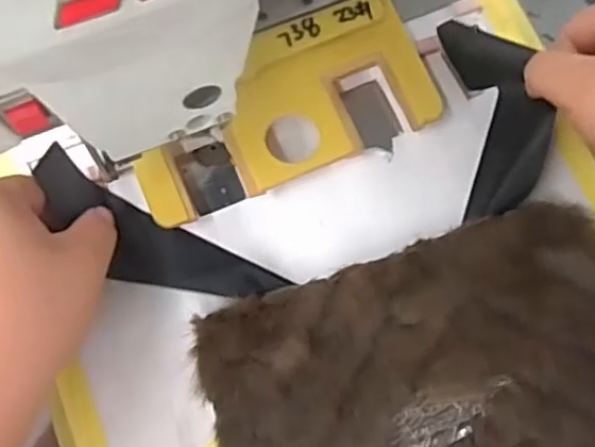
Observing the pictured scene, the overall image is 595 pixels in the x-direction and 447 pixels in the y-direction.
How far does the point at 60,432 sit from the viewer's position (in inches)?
14.10

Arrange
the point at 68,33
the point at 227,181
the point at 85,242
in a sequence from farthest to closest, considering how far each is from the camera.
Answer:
the point at 227,181, the point at 85,242, the point at 68,33

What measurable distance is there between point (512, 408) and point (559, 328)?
5.1cm

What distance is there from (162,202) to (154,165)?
2.1 cm

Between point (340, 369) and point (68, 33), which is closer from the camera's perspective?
point (68, 33)

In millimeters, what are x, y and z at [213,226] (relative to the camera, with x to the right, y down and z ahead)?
(-50, 2, 391)

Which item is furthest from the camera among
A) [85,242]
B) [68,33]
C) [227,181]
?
[227,181]

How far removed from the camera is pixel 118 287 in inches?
14.58

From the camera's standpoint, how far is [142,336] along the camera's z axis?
14.48 inches

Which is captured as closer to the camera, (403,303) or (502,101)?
(403,303)

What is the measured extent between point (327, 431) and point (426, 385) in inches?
2.32

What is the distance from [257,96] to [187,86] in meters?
0.109

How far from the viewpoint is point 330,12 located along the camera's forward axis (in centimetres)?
40.5

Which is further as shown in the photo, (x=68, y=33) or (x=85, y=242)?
(x=85, y=242)

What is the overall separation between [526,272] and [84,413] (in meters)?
0.255

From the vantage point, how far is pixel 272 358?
343 millimetres

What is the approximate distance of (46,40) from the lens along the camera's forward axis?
8.41 inches

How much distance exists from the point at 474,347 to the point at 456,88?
16.5 centimetres

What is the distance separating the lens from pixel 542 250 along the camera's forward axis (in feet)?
1.148

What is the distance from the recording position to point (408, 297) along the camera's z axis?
1.148 feet

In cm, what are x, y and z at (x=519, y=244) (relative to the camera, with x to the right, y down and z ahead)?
(12.2, 1.1, 35.1)

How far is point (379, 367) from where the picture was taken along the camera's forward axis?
13.41 inches

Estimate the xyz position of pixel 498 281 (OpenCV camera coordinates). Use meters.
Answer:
(0.110, 0.032, 0.350)
